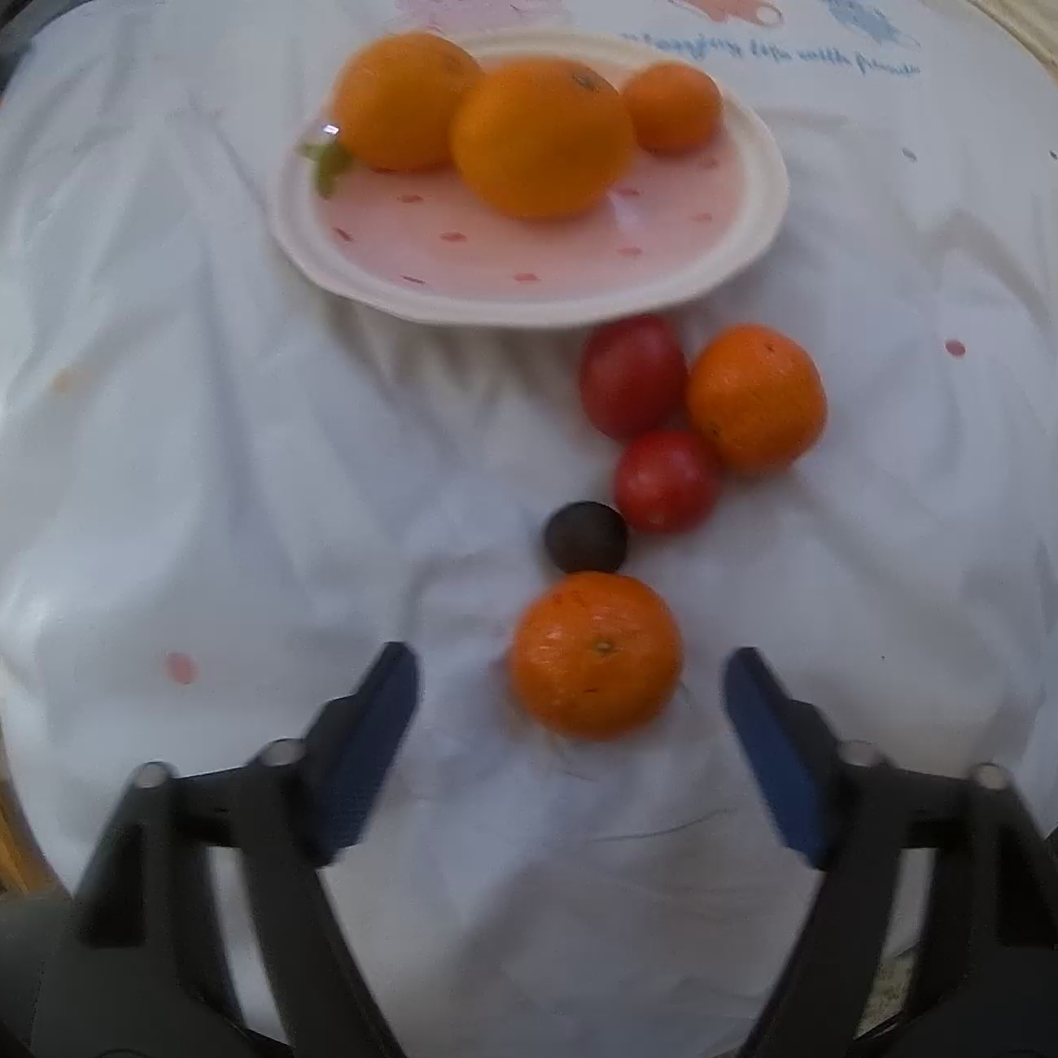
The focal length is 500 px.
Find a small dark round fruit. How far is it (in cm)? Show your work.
Position in the image: (587, 538)
Opposite edges: (544, 538), (627, 536)
Size in pixels = √((627 - 544)² + (538 - 536)²) = 83 px
True size ≈ 2.3 cm
Depth = focal length · true size / size in pixels = 500 · 2.3 / 83 = 13.9 cm
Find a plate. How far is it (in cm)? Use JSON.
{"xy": [405, 244], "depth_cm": 15.2}
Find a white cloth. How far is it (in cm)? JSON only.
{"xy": [225, 479], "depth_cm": 12.2}
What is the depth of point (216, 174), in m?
0.139
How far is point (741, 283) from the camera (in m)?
0.155
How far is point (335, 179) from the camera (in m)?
0.146
